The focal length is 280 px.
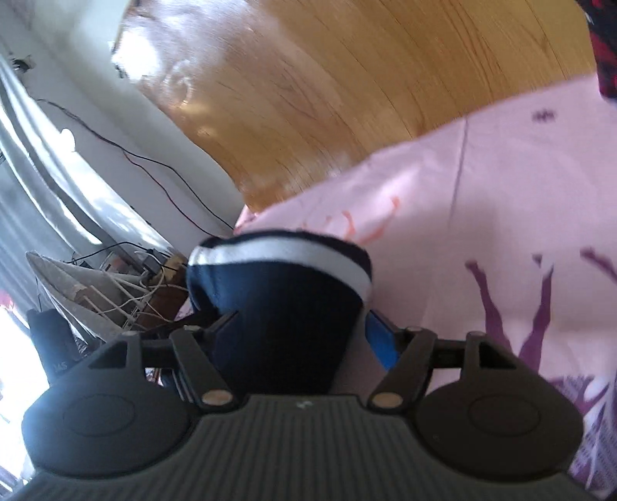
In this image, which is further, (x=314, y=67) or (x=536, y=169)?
(x=314, y=67)

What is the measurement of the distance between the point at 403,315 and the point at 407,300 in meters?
0.01

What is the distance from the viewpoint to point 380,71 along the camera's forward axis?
1.140 ft

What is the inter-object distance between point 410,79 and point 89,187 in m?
0.89

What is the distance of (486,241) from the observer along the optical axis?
0.607ft

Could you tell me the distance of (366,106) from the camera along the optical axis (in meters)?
0.40

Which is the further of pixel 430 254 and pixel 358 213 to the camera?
pixel 358 213

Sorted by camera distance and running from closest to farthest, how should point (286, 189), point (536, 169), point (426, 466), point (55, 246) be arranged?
point (426, 466) → point (536, 169) → point (286, 189) → point (55, 246)

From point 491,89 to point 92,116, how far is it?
92.8 cm

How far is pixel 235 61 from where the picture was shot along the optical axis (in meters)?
0.42

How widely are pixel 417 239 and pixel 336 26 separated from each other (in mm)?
312

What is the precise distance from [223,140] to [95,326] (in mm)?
549

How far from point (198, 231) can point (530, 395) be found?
82.4 centimetres

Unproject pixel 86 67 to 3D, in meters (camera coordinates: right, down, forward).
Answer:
(-0.594, -0.515, 0.539)

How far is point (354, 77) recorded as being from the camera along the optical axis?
14.73 inches

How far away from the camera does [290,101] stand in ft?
1.49

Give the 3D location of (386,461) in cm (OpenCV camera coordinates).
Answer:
(1.5, 3.6, 4.0)

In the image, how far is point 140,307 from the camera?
0.73 metres

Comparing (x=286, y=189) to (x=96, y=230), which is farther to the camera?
(x=96, y=230)

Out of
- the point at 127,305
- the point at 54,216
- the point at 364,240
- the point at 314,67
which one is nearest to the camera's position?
the point at 364,240

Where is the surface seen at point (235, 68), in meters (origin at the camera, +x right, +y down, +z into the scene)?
(-0.112, -0.318, 0.436)

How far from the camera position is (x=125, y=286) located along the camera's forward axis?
0.74m

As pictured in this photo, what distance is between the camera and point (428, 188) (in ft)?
0.93
